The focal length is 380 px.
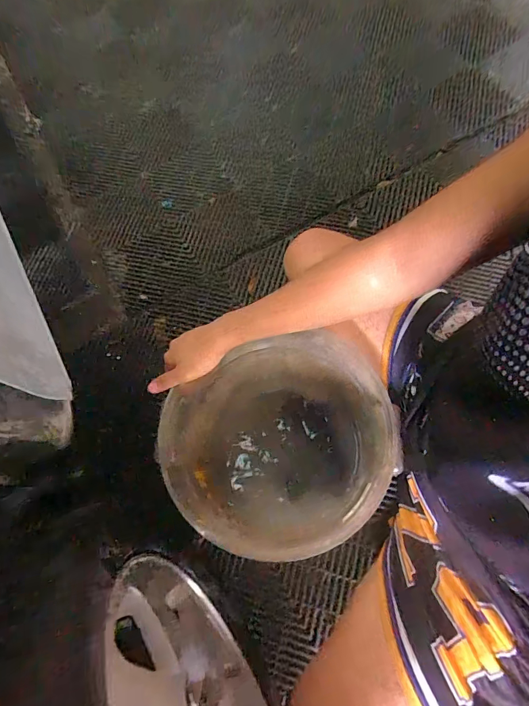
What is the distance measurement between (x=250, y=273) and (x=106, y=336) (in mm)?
371

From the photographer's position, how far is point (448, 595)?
421 millimetres

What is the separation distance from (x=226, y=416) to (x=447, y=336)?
42.5 cm

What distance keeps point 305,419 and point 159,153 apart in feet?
2.846

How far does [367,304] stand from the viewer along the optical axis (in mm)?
425

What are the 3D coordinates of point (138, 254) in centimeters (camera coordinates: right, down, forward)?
(-32.6, -25.6, 100.0)

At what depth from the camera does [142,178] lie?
1.100m

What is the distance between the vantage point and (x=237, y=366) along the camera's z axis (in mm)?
643

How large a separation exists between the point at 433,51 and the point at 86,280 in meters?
0.888

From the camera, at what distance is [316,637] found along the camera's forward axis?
0.665 meters

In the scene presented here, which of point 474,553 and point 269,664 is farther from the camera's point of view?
point 269,664

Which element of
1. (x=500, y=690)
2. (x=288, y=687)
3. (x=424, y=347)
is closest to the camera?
(x=500, y=690)

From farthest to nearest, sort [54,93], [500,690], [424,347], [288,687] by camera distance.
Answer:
[54,93]
[288,687]
[424,347]
[500,690]

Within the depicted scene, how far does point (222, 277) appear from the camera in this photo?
958 mm

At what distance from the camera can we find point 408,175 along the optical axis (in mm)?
963

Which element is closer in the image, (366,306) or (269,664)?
(366,306)

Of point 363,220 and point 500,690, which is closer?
point 500,690

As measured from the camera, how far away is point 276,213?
0.974 m

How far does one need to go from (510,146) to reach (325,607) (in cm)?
72.8

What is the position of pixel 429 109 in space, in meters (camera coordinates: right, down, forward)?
(0.375, -0.555, 0.880)

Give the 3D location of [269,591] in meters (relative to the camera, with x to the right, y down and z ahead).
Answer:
(0.010, 0.434, 0.695)

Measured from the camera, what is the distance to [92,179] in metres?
1.036

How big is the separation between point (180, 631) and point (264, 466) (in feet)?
0.905
